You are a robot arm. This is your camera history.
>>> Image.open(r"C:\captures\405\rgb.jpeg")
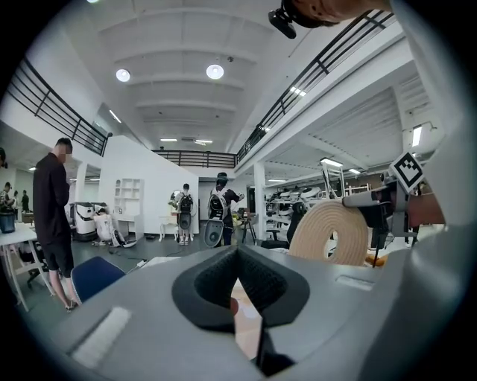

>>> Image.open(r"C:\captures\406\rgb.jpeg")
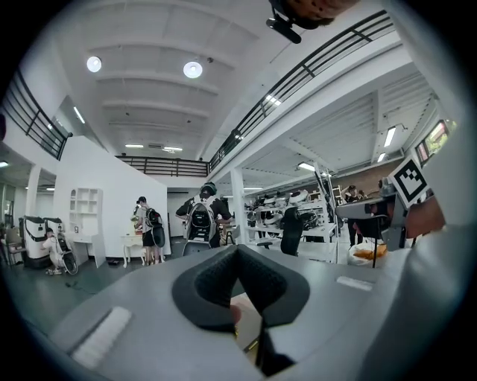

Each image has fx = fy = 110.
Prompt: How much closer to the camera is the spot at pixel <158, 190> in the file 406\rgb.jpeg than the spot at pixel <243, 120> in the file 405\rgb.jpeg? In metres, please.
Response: 2.21 metres

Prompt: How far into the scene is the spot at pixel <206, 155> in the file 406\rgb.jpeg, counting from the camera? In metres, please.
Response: 7.26 metres

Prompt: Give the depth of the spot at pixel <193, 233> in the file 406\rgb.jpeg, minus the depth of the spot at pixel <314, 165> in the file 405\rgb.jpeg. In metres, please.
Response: -2.93 metres

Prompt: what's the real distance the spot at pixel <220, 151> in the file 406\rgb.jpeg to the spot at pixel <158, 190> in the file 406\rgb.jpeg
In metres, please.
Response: 2.72 metres

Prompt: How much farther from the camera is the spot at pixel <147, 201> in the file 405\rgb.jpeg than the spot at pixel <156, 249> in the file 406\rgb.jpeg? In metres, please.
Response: 0.93 metres

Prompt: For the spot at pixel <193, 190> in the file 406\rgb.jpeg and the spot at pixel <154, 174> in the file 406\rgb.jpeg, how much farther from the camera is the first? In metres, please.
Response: 1.56 metres

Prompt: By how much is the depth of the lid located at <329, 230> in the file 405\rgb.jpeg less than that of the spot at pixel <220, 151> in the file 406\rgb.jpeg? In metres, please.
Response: 4.20 metres

